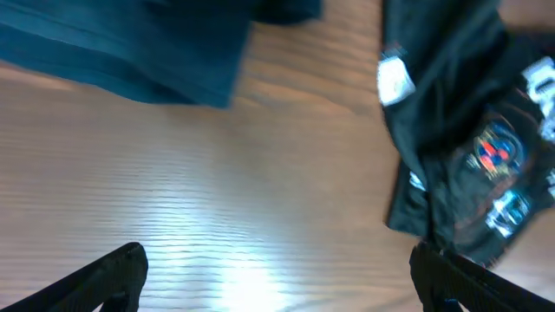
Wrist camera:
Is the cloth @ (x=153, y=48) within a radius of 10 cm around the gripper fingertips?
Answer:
nope
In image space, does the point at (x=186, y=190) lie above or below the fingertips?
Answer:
above
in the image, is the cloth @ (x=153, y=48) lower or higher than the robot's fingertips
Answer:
higher
